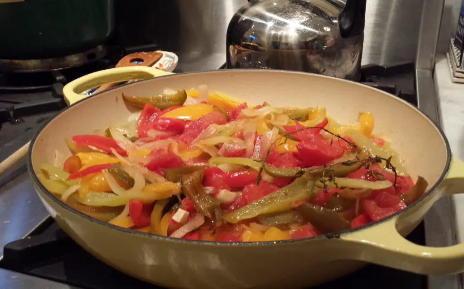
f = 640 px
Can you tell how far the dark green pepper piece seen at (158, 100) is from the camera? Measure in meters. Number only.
0.582

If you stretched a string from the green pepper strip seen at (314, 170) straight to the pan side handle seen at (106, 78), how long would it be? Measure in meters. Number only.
0.251

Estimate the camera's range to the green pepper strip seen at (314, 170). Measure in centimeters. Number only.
42.5

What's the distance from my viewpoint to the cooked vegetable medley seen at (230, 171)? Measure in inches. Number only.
18.0

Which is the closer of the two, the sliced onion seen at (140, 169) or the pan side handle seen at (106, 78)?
sliced onion

